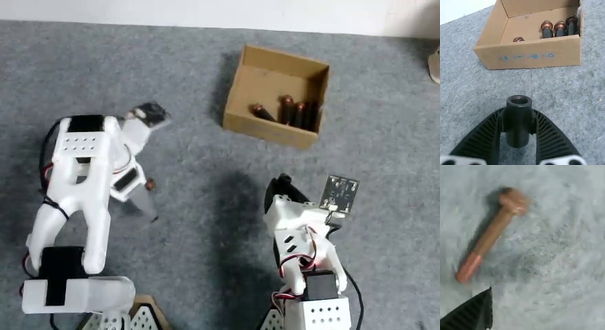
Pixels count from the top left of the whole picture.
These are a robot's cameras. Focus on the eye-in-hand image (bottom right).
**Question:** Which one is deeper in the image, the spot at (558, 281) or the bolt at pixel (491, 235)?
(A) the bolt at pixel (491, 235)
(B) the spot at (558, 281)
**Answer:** B

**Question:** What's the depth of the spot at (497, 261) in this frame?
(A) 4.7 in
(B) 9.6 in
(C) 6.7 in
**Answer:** C

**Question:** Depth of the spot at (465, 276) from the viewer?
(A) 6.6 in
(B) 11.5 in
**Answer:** A

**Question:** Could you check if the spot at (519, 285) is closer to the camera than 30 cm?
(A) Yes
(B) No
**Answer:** A

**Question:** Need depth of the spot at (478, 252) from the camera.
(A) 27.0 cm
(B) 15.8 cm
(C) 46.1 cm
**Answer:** B

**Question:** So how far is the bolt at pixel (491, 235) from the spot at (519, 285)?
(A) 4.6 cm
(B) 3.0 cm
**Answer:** A

